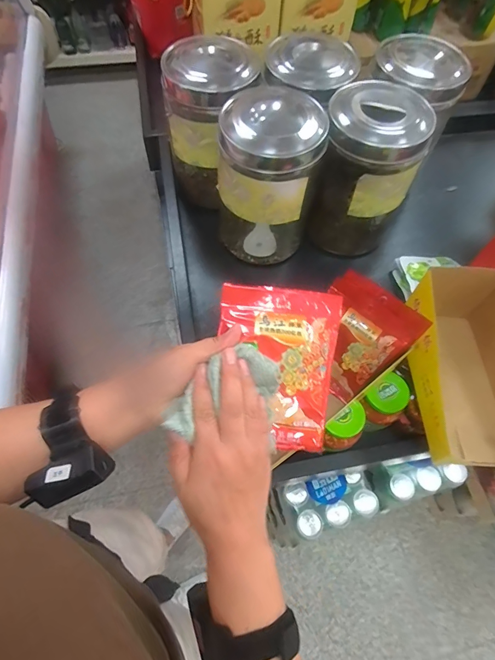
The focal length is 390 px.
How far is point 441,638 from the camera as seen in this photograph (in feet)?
3.698

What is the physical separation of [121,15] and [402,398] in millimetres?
2264

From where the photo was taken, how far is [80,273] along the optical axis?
1.633 meters

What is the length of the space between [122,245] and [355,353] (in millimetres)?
1449

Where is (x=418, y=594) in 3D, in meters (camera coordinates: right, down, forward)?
(0.511, 0.794, 1.174)

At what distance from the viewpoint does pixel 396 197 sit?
0.698m

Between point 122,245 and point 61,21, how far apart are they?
1.160 meters

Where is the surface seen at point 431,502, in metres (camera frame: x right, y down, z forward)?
(0.576, 0.540, 1.224)

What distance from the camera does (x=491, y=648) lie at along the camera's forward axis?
1108 mm

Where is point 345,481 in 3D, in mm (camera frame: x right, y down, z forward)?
(214, 330, 853)

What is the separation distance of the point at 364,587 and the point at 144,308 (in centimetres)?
128.8

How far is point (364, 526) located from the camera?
1.222 metres

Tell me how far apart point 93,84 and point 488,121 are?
2136 mm

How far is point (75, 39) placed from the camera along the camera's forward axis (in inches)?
78.00

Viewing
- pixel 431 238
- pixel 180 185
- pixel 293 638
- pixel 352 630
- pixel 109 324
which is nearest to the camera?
pixel 293 638

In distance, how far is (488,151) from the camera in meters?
0.958

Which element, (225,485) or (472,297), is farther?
(472,297)

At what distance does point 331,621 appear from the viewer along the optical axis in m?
1.105

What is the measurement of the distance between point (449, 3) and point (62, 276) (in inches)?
59.88

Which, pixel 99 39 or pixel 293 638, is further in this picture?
pixel 99 39

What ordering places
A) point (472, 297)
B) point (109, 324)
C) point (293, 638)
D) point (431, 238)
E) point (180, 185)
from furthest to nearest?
point (109, 324)
point (431, 238)
point (180, 185)
point (472, 297)
point (293, 638)

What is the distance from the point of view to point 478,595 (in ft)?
3.814

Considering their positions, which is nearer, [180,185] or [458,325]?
[458,325]
